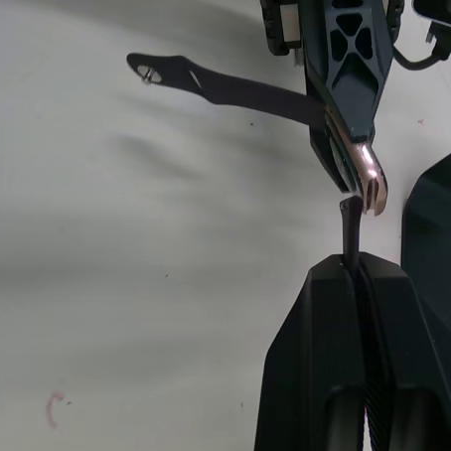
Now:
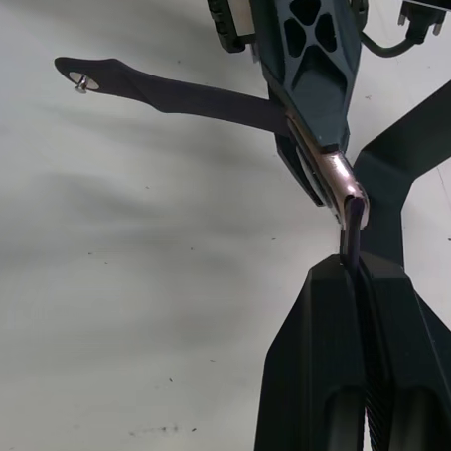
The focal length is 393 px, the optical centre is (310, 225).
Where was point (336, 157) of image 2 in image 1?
moved
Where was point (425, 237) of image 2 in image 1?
out of view
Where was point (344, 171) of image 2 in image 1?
moved
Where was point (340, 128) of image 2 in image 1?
moved
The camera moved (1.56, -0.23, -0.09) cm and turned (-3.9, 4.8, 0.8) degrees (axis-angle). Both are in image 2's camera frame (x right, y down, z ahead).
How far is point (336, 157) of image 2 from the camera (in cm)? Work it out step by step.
Match in image 1: it moved, so can't triangulate
Estimated depth ≈ 10.0 cm
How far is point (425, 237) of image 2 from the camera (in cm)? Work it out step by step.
Match in image 1: out of view, so can't triangulate
Estimated depth ≈ 30.4 cm
